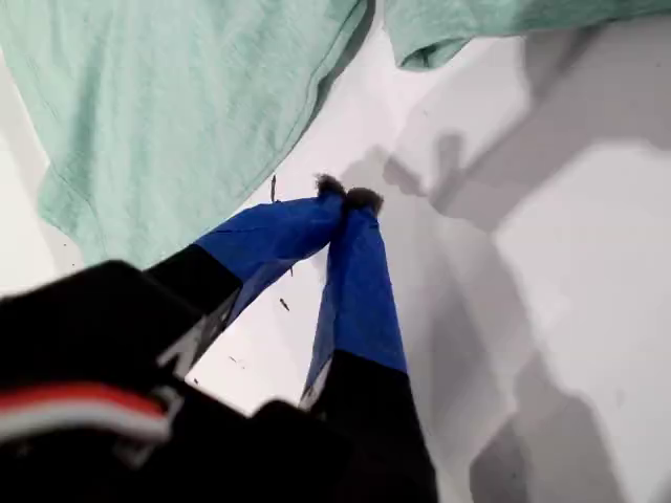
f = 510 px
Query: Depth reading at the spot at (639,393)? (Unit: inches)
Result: 5.8
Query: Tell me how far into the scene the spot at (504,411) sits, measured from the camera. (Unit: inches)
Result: 6.7
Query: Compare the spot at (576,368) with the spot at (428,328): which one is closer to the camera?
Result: spot at (576,368)
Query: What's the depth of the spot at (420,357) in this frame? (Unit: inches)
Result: 7.4
